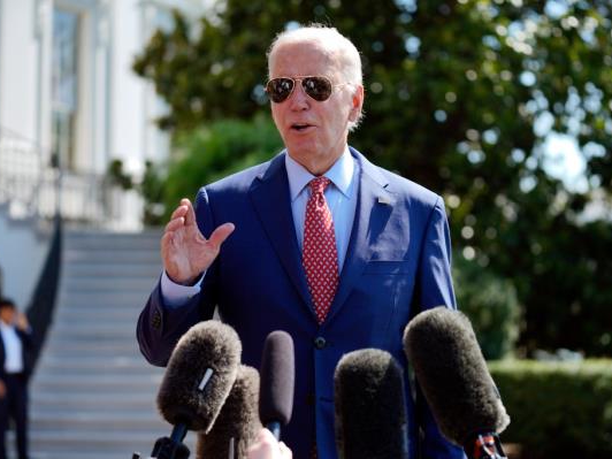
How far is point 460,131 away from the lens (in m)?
16.7

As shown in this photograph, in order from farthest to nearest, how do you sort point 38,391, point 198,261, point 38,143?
point 38,143
point 38,391
point 198,261

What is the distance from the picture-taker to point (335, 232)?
11.3 feet

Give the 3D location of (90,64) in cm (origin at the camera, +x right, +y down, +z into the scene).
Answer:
(-443, -338, 2522)

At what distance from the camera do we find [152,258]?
1846 cm

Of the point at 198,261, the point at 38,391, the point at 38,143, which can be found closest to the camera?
the point at 198,261

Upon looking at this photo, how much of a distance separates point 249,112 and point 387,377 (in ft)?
54.0

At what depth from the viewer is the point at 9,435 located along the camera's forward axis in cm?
1512

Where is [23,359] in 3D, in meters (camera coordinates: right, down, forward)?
(-3.10, 1.43, 13.46)

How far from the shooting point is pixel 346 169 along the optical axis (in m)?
3.56

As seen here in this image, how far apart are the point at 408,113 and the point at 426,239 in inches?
500

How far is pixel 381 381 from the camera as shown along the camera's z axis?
2.60 metres

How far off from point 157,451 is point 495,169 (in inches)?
555

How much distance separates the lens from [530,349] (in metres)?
20.0

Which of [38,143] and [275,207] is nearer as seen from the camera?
[275,207]

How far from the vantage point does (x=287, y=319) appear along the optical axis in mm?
3340

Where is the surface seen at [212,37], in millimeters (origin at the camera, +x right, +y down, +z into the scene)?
(-1457, -2985, 19054)

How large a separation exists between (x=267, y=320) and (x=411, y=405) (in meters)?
0.46

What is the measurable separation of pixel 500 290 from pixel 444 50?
3.20 meters

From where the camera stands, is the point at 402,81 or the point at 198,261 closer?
the point at 198,261

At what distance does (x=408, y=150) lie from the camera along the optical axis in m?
16.6

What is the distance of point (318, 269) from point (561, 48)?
1310 centimetres
